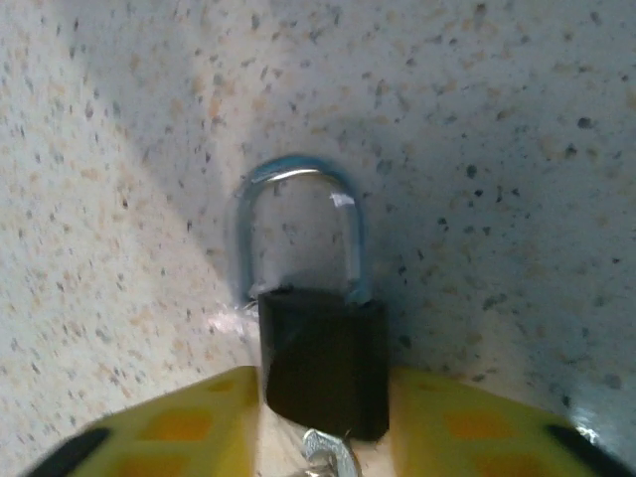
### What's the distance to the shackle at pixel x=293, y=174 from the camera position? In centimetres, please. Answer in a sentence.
The depth of the shackle at pixel x=293, y=174 is 9.2 cm.

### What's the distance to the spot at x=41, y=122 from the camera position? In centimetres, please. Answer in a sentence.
The depth of the spot at x=41, y=122 is 11.5 cm.

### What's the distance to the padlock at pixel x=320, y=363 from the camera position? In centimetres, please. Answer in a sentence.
The depth of the padlock at pixel x=320, y=363 is 8.7 cm.

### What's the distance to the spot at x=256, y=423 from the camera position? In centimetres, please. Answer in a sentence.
The depth of the spot at x=256, y=423 is 9.0 cm.

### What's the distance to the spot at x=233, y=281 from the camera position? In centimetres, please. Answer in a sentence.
The depth of the spot at x=233, y=281 is 10.2 cm.

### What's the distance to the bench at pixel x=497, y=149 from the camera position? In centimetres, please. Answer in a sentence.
The depth of the bench at pixel x=497, y=149 is 7.7 cm.

